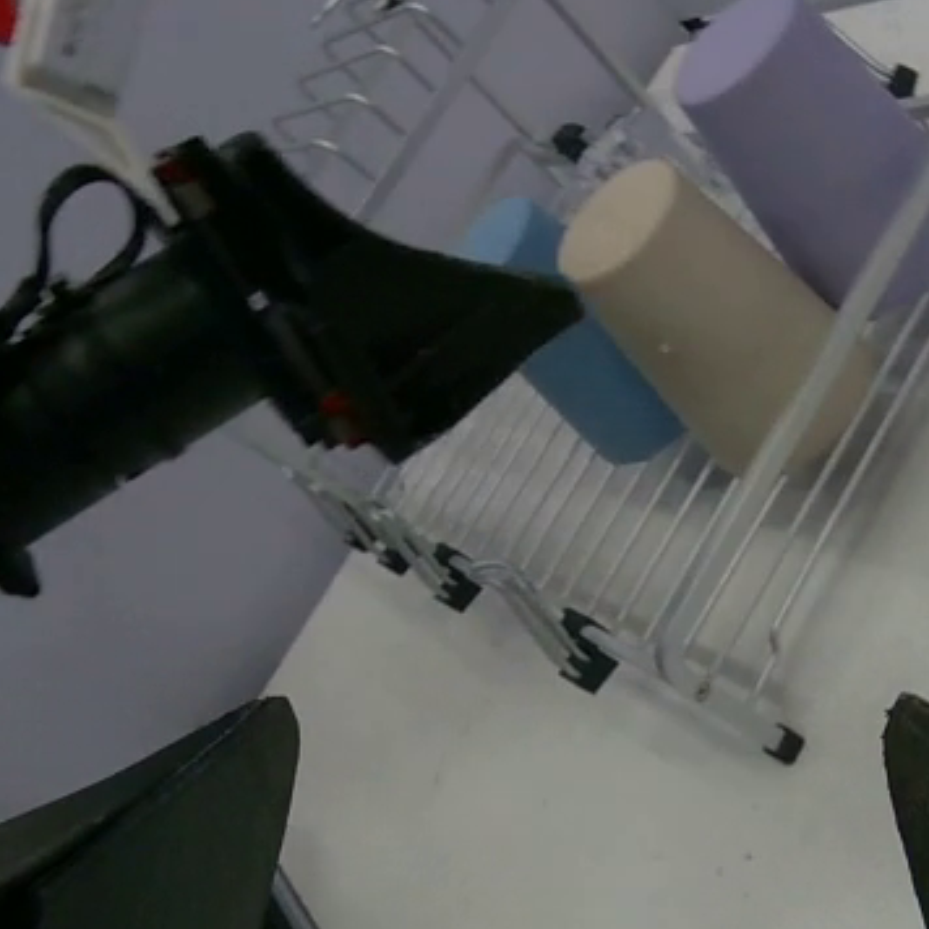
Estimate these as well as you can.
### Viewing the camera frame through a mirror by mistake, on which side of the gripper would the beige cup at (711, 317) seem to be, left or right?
left

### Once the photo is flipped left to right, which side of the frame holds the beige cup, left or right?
left

